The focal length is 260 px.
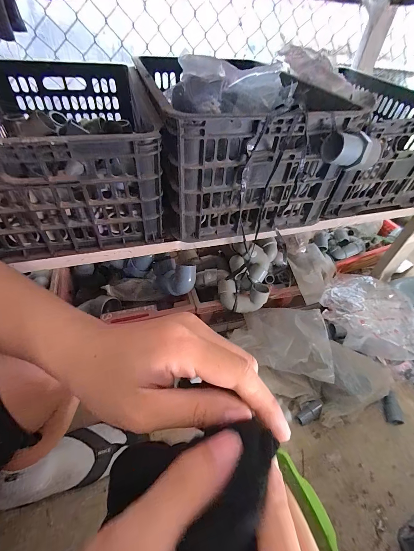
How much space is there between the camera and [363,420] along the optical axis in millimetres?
654

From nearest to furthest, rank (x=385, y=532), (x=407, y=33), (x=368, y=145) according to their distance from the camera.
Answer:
(x=368, y=145) → (x=385, y=532) → (x=407, y=33)

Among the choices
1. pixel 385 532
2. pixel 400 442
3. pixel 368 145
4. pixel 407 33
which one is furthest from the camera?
pixel 407 33

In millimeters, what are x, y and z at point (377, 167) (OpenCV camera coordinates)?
(338, -213, 505)

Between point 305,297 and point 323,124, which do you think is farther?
point 305,297

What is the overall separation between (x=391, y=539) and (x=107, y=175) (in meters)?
0.829

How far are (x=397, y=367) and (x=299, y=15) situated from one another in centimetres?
113.5

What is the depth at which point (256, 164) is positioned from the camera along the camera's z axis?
39.1cm

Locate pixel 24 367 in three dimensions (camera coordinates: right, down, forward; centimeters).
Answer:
(-16.9, 8.5, 23.7)

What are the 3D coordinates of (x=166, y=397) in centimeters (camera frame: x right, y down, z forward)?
(-2.2, 6.6, 13.8)

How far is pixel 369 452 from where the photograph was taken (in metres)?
0.606

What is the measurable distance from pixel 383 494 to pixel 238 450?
0.683 metres

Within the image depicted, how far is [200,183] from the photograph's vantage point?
381 millimetres

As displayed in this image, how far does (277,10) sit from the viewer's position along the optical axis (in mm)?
804

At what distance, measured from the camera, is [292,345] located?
63.8 centimetres

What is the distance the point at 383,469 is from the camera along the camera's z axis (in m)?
0.583

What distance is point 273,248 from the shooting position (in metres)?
0.719

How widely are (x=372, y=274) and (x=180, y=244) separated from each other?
0.652m

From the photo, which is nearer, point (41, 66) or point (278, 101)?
point (278, 101)

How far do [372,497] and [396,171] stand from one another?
0.679 metres

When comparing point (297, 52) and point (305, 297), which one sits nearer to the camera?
point (297, 52)

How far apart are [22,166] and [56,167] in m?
0.037

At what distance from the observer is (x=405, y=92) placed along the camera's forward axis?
0.623 metres
